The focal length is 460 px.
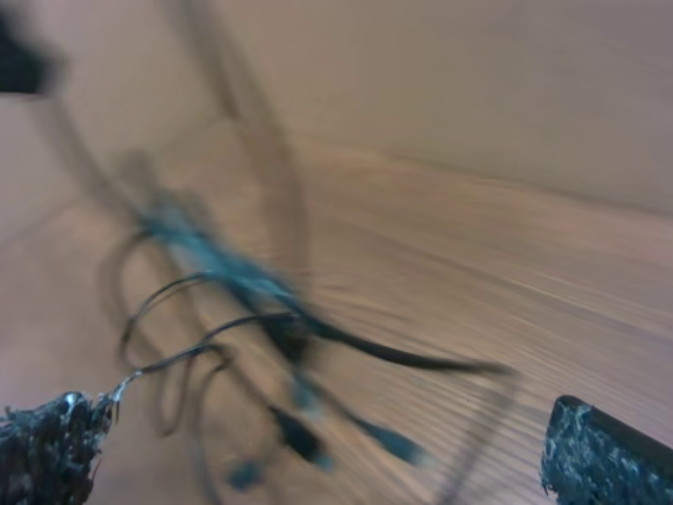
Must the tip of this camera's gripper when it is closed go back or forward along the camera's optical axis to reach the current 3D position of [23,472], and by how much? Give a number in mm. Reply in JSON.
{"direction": "back", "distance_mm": 24}

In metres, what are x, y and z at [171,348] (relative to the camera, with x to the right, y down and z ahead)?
(-0.185, 0.108, 0.508)

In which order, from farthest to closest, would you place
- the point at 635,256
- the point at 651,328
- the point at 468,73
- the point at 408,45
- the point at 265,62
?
1. the point at 265,62
2. the point at 408,45
3. the point at 468,73
4. the point at 635,256
5. the point at 651,328

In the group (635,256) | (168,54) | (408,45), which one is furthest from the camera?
(168,54)

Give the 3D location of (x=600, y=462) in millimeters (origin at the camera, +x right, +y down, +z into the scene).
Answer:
(46, 36, 79)

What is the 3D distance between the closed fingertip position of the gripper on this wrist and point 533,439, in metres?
0.31

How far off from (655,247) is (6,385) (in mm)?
730

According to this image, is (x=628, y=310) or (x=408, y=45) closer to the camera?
(x=628, y=310)

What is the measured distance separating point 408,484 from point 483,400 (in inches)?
3.60

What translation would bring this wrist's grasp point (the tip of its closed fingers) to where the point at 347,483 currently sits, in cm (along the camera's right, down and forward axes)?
(1.0, 14.3, 25.5)

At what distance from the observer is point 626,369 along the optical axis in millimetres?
365

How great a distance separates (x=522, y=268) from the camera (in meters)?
0.47

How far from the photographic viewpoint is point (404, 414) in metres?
0.38

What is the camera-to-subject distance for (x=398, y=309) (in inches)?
18.57

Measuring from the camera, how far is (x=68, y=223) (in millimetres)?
831

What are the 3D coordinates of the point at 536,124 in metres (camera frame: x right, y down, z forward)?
(0.229, -0.147, 0.523)

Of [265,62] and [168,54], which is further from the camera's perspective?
[168,54]

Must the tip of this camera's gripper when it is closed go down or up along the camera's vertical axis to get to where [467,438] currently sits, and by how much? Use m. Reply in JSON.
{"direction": "down", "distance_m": 0.110}

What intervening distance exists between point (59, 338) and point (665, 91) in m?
0.72

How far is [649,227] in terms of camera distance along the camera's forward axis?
18.67 inches

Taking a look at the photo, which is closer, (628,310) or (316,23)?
(628,310)

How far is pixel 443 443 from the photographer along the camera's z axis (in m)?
0.35

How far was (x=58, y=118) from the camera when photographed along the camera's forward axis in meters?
0.85

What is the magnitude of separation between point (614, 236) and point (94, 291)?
0.66 m

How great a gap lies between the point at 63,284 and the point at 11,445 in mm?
698

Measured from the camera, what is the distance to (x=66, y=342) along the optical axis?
560 millimetres

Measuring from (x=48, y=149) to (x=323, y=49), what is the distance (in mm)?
568
